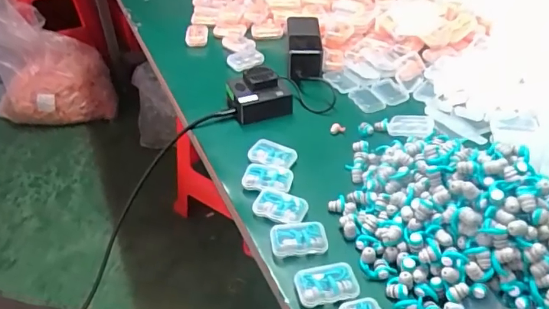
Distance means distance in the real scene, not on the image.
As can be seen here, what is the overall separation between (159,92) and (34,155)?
1.820 feet

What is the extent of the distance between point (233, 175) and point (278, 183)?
6.1cm

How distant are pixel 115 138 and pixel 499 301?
79.38 inches

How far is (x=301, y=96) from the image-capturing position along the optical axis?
694mm

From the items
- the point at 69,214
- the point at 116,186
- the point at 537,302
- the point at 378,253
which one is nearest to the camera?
the point at 537,302

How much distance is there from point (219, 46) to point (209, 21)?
2.82 inches

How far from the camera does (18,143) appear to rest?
188.1 centimetres

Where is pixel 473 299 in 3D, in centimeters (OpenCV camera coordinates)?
(17.4, 12.7, 40.5)

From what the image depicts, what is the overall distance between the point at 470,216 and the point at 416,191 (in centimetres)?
6.4

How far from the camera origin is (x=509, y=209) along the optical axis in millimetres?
407

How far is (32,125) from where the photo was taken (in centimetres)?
191.7

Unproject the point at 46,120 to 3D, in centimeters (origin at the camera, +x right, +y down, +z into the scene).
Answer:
(-93.9, -14.0, 190.8)

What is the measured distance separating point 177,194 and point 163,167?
0.108 m

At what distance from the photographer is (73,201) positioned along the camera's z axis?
1.619 m

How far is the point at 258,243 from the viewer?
0.476 meters

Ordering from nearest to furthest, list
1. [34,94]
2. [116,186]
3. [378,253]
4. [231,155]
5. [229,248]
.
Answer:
1. [378,253]
2. [231,155]
3. [229,248]
4. [34,94]
5. [116,186]

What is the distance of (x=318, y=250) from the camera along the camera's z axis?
1.504 feet

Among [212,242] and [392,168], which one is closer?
[392,168]

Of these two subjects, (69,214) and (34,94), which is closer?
(69,214)

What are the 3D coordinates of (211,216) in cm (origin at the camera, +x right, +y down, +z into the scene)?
(-20.0, 19.4, 145.7)

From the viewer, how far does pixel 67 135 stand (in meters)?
1.890

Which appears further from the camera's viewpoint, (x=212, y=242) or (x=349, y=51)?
(x=212, y=242)

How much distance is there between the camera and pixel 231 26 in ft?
2.765
